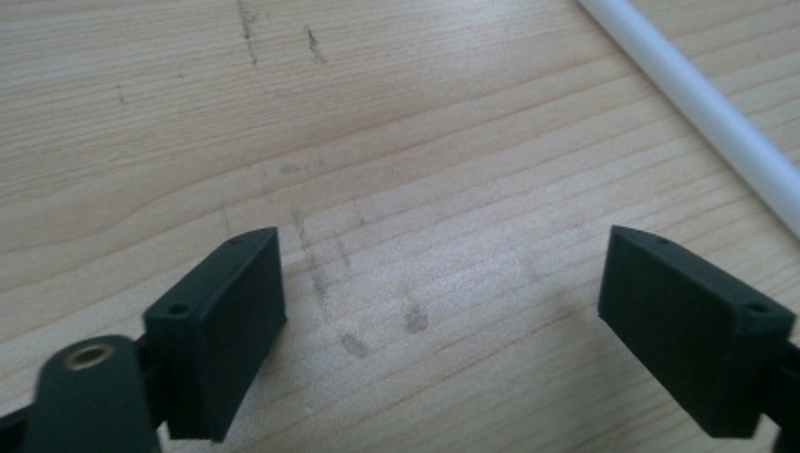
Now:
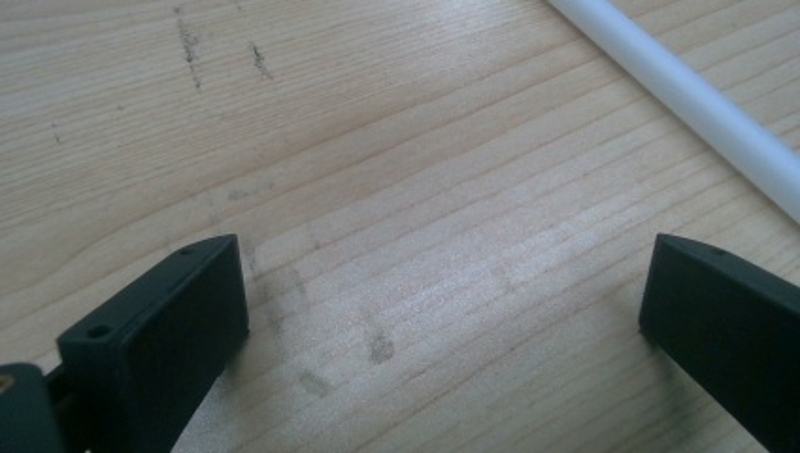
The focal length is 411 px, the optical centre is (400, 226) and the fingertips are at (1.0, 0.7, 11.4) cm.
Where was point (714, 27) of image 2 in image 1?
[742, 56]
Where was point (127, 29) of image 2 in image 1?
[188, 1]
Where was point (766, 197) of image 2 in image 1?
[776, 216]
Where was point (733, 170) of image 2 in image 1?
[748, 189]
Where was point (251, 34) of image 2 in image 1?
[307, 18]
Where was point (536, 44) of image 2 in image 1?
[574, 55]
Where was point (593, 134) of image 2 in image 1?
[621, 146]
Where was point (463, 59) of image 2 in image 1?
[505, 62]
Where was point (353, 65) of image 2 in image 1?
[402, 57]
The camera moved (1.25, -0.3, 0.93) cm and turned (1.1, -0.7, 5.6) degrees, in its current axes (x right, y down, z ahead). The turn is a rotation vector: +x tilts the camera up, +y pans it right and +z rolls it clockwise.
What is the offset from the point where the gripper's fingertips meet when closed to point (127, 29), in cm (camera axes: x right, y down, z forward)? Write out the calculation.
In image 1: (188, 1)
Lens distortion: small
Without the rotation = (188, 1) rotated by (-1.1, 0.7, -5.6) degrees = (176, 34)
Shift in x = 176 − 127 = 49 px
Pixels from centre = 176 − 400 = -224 px
Depth = (focal length × move right − pixels from centre × move ahead) ÷ shift = (411 × 1.25 − (-224) × 0.93) ÷ 49 = (513.75 − (-208.32)) ÷ 49 = 722.07 ÷ 49 = 14.7 cm
Right of the camera ≈ -9.9 cm
Down from the camera ≈ -7.2 cm
Offset = (right, down, depth) − fingertips = (-9.9, -7.2, 14.7) − (1.0, 0.7, 11.4) = (-10.9, -7.9, 3.3) cm
Would closing now pinch that exact spot? no
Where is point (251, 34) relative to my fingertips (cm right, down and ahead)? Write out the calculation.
In image 1: (307, 18)
Lens distortion: small
Without the rotation = (307, 18) rotated by (-1.1, 0.7, -5.6) degrees = (294, 38)
Shift in x = 294 − 251 = 43 px
Pixels from centre = 294 − 400 = -106 px
Depth = (focal length × move right − pixels from centre × move ahead) ÷ shift = (411 × 1.25 − (-106) × 0.93) ÷ 43 = (513.75 − (-98.58)) ÷ 43 = 612.33 ÷ 43 = 14.2 cm
Right of the camera = (x − centre x) × depth ÷ focal length = (251 − 400) × 14.2 ÷ 411 = -5.1 cm
Down from the camera = (y − centre y) × depth ÷ focal length = (34 − 226) × 14.2 ÷ 411 = -6.6 cm
Offset = (right, down, depth) − fingertips = (-5.1, -6.6, 14.2) − (1.0, 0.7, 11.4) = (-6.1, -7.3, 2.8) cm
Would closing now pinch that exact spot? no
